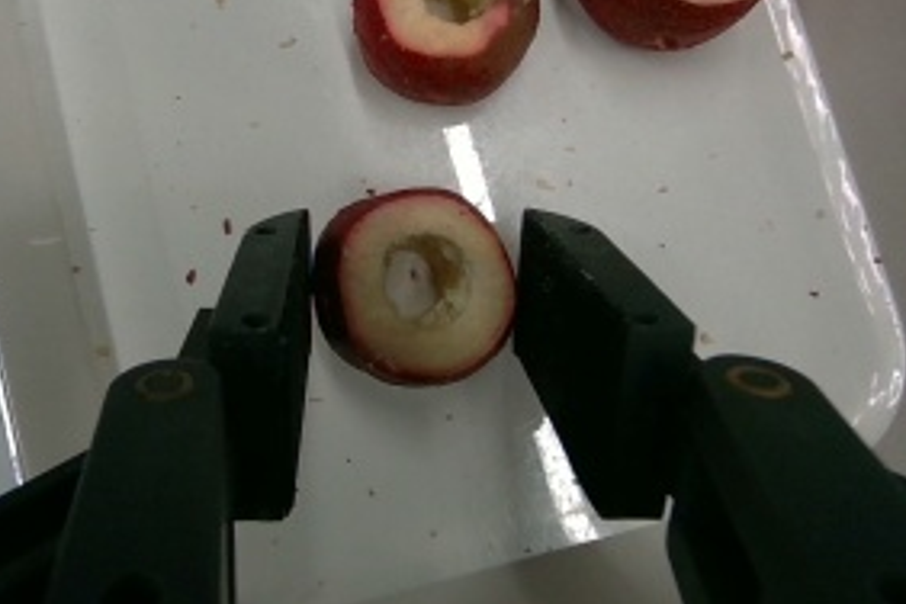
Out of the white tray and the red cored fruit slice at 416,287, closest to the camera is the red cored fruit slice.
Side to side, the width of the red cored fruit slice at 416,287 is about 2.5 cm.
